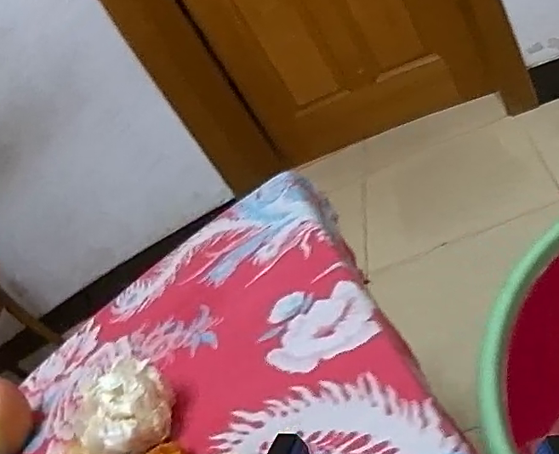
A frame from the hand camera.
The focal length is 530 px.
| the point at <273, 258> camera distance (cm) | 38.2 |
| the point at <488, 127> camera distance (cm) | 145.9 |
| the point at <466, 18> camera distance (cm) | 148.6 |
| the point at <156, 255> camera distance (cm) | 191.3 |
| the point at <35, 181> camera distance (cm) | 177.4 |
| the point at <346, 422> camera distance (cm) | 22.6 |
